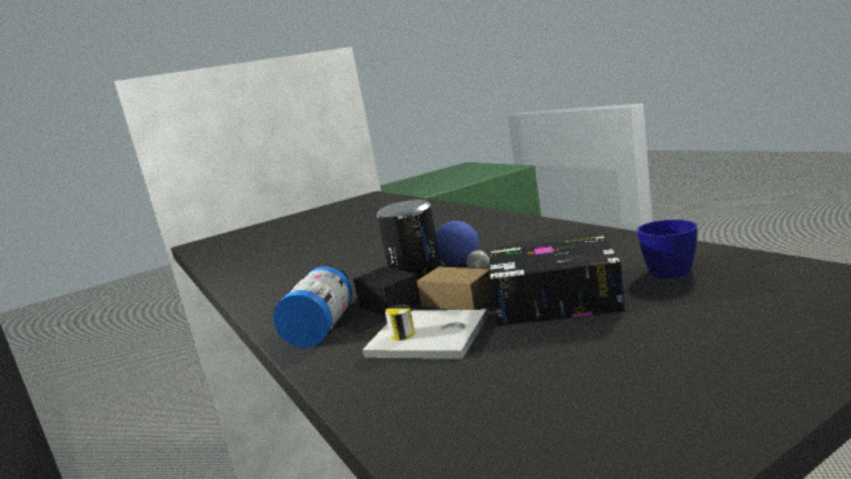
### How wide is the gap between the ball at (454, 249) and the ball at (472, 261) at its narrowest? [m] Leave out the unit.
0.007

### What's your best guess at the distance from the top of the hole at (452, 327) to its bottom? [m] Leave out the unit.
0.004

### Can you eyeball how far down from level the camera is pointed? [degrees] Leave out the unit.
15

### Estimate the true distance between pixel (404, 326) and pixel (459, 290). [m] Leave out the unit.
0.096

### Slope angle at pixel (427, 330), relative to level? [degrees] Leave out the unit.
0

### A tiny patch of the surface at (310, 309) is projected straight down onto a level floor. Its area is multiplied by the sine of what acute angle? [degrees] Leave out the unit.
1

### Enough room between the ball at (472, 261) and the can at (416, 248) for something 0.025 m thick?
Yes.

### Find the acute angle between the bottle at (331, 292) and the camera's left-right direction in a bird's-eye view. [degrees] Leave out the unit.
80

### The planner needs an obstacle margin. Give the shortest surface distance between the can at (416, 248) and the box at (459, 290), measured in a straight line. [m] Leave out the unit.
0.031

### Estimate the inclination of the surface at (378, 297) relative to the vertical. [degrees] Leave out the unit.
1

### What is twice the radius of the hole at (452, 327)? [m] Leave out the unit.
0.027

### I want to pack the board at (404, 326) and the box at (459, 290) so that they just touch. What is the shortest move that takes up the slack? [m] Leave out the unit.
0.013

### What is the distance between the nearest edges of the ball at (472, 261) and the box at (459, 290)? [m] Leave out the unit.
0.058

